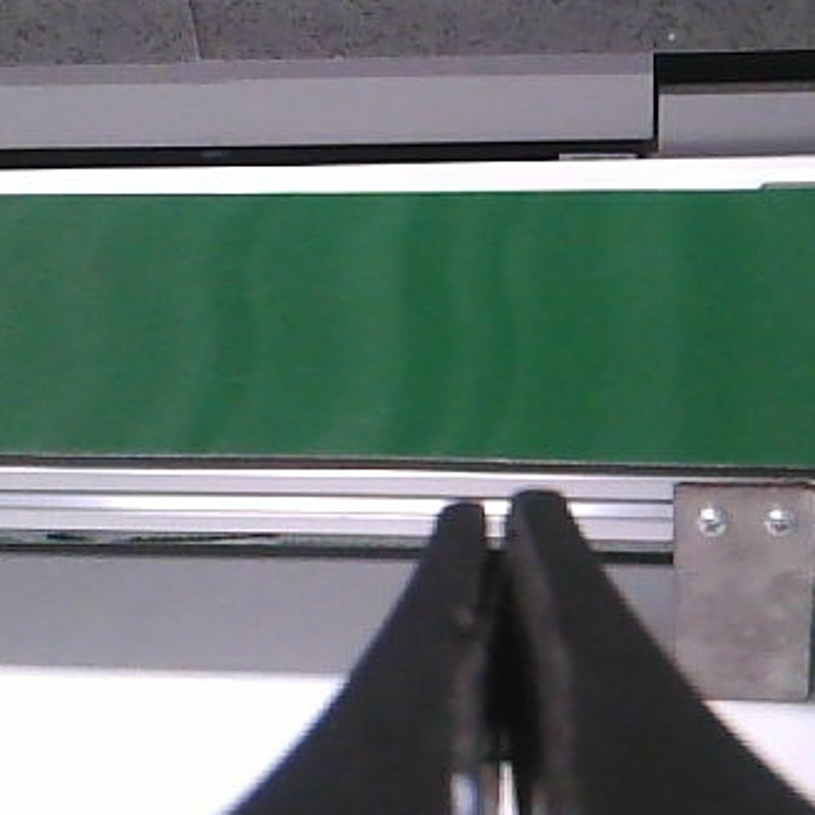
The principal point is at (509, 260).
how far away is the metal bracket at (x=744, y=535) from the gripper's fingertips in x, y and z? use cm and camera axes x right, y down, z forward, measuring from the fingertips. (5.5, 3.3, 17.0)
